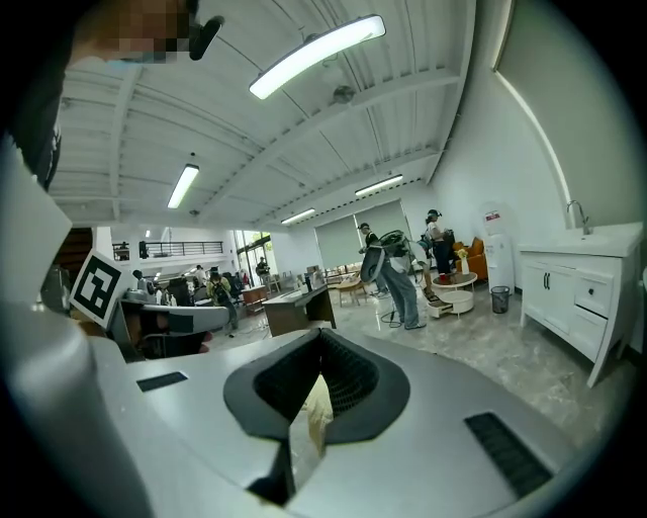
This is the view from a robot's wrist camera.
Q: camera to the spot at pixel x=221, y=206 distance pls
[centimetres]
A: approximately 313.6 cm
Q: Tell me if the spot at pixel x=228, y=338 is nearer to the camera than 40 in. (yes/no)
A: no
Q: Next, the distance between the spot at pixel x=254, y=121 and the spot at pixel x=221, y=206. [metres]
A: approximately 2.391 m
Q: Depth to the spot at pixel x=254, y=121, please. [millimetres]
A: approximately 1390 mm
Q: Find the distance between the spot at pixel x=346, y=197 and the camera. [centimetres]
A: approximately 442.6 cm
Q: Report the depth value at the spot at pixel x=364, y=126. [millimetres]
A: approximately 1842 mm
